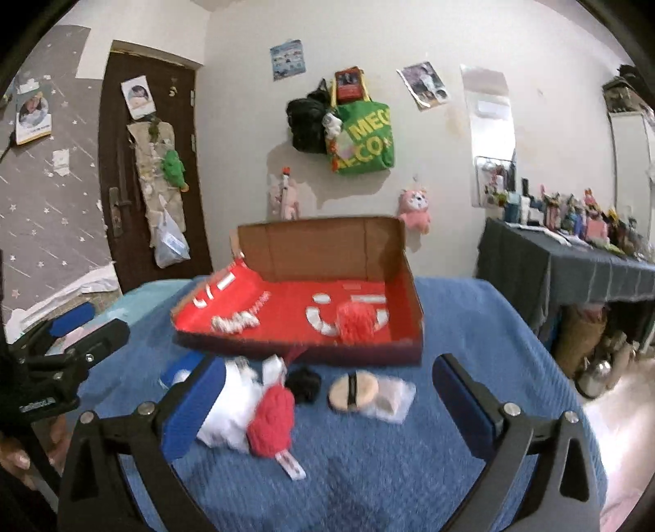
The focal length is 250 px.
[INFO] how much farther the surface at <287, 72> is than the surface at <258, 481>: 92.8 cm.
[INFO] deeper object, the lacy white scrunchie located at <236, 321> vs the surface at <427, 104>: The surface at <427, 104>.
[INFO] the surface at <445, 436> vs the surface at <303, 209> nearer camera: The surface at <445, 436>.
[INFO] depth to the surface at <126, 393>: 23.9 cm.
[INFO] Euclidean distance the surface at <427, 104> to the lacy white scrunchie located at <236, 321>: 139.4 cm.
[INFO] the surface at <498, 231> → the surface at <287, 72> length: 148.4 cm.
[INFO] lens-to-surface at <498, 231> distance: 101.9 cm.
